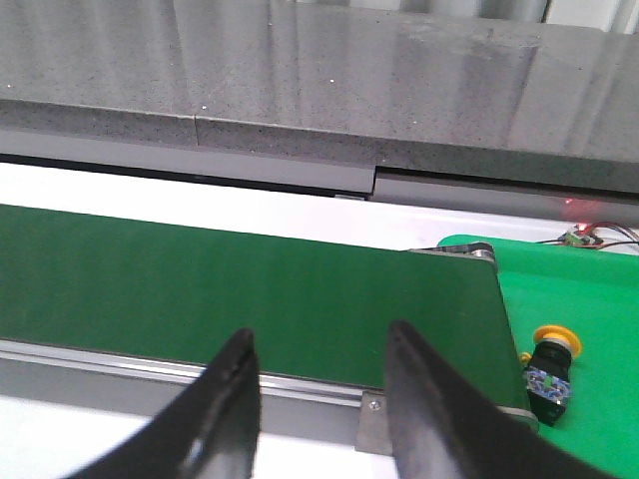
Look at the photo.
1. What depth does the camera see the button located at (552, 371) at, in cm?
39.4 cm
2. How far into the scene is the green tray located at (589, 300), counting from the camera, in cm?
50.5 cm
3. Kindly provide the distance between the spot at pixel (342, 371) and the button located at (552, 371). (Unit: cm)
17.9 cm
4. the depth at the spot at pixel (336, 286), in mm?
403 mm
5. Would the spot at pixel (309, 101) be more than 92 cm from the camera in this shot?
no
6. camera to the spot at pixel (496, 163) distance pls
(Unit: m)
0.569 m
